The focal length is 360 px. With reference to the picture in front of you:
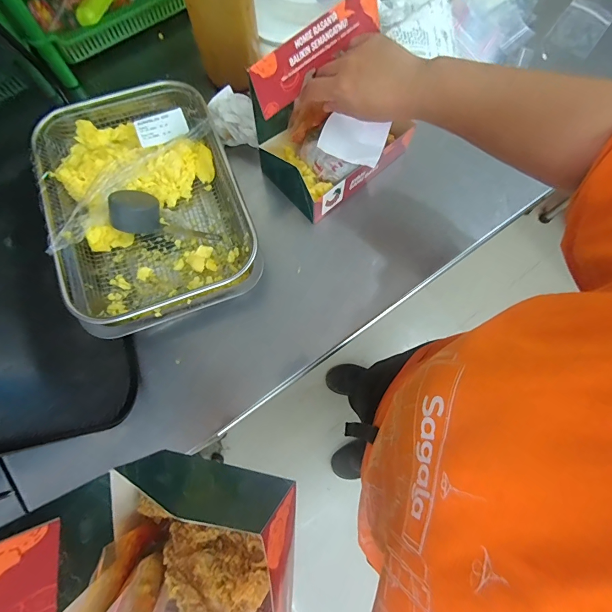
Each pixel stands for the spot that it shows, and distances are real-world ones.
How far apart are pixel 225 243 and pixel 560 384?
37.5cm

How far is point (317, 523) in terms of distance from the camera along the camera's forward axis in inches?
44.36

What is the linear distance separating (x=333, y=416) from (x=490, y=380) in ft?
3.784

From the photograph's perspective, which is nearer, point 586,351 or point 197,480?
point 586,351

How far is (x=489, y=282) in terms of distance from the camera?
139.6 centimetres

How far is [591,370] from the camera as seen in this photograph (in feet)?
0.595

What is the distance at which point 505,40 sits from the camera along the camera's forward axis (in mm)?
552

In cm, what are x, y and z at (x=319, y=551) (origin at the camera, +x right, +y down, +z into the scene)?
(4.1, 73.6, 107.6)

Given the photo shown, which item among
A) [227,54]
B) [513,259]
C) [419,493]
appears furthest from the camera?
[513,259]

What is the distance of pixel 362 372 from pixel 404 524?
3.448ft

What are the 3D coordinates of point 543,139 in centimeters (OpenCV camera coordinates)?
(21.0, -14.8, 31.8)

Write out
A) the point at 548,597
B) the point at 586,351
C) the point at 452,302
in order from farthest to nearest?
the point at 452,302 > the point at 586,351 > the point at 548,597

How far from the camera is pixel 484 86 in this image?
32.0cm

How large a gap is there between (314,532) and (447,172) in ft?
3.560

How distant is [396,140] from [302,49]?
0.533ft

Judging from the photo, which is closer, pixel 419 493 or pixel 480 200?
pixel 419 493

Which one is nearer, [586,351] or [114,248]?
[586,351]

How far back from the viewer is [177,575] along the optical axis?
20.6 cm

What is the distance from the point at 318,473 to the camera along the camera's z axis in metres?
1.219

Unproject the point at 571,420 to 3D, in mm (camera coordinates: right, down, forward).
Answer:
(132, 57, 178)

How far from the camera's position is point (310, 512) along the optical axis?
3.745 feet

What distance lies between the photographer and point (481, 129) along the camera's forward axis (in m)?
0.340

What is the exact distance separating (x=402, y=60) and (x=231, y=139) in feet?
0.810
